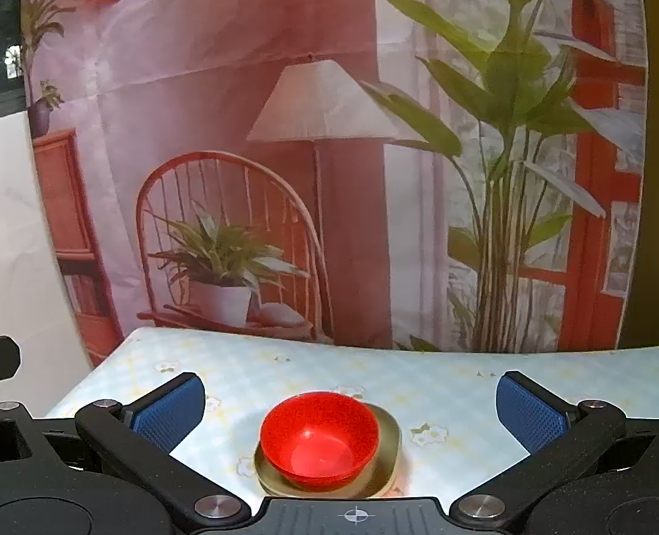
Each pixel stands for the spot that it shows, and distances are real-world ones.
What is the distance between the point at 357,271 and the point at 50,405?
106.4 centimetres

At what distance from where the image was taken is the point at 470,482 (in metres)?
0.42

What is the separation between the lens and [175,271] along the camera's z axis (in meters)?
0.87

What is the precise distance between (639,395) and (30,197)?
1.40 m

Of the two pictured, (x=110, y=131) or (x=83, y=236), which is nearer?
(x=110, y=131)

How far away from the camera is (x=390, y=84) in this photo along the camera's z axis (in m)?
0.60

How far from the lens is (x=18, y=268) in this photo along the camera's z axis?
40.34 inches

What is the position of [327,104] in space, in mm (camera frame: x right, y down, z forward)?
(-5, -244, 641)

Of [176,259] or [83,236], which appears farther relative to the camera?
[83,236]

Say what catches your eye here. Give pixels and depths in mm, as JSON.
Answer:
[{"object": "single red bowl", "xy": [319, 441], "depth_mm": 465}, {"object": "single olive plate", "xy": [389, 457], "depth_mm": 437}]

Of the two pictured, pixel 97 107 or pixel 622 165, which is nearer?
pixel 622 165

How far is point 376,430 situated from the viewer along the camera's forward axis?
1.387 ft

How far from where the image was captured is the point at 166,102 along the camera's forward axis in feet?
2.39

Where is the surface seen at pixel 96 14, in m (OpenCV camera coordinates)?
(-0.474, -0.502, 0.704)

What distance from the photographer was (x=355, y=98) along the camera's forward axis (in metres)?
0.62

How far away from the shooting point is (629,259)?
0.57 metres

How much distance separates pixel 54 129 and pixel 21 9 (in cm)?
34.7

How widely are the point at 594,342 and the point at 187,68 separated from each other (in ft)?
2.69
